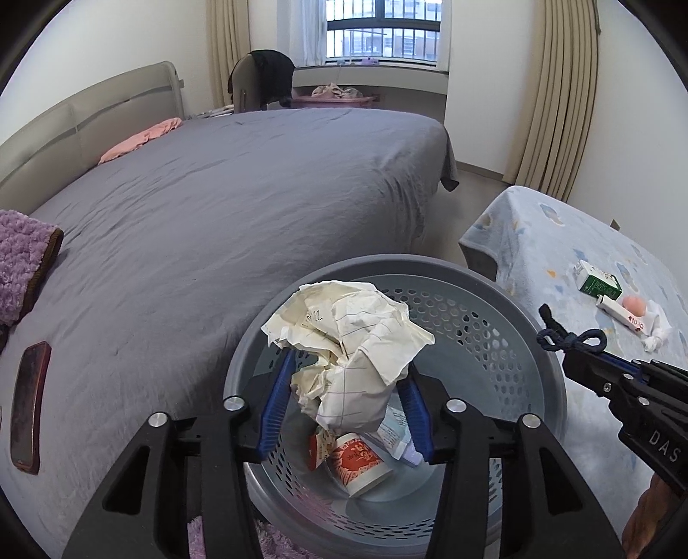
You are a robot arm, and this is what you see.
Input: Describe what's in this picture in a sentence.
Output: A black and blue gripper holds a ball of crumpled paper above a round grey basket with some trash in it, in a bedroom with a grey-covered bed and a small cloth-covered table.
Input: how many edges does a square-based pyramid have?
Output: 8 edges
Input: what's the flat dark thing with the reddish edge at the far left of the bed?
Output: It's a smartphone.
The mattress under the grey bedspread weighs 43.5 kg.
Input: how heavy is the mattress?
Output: 43.5 kg
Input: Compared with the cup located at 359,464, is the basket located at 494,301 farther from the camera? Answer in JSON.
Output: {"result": false}
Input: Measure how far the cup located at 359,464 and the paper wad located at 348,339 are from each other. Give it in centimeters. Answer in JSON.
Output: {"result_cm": 27.8}
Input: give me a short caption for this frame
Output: Gripper holding crumpled paper over a bin
